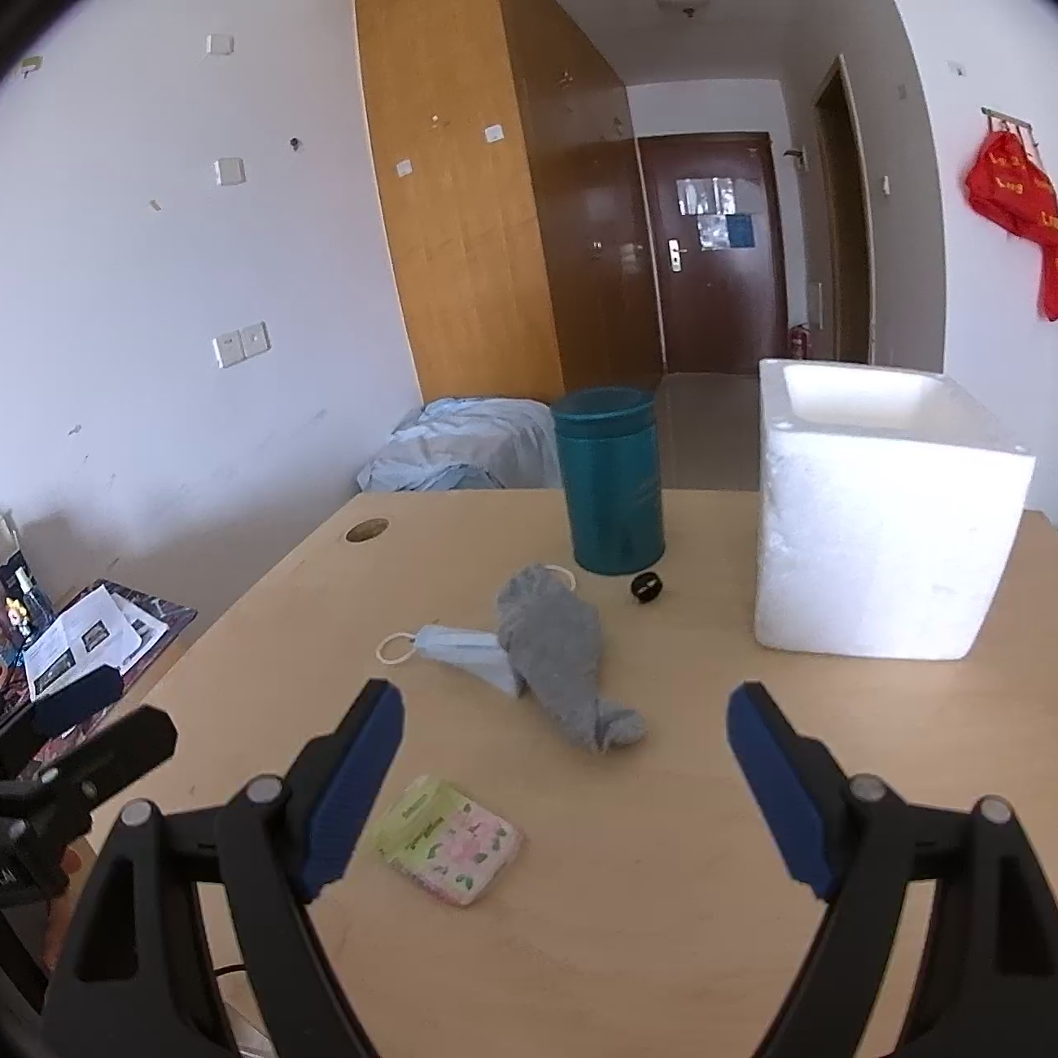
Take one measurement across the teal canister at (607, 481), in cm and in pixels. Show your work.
Actual size ≈ 7.9 cm
Edge pixels: (563, 488), (660, 474)
Size in pixels = √((660 - 563)² + (488 - 474)²) = 98 px
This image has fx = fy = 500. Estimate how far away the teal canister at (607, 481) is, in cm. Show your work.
Depth = focal length · actual size / size in pixels = 500 · 7.9 / 98 = 40.3 cm
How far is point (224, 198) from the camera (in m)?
0.816
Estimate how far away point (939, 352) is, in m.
1.100
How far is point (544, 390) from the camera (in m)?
1.662
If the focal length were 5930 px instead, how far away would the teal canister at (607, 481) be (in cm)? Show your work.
Depth = focal length · actual size / size in pixels = 5930 · 7.9 / 98 = 478.0 cm
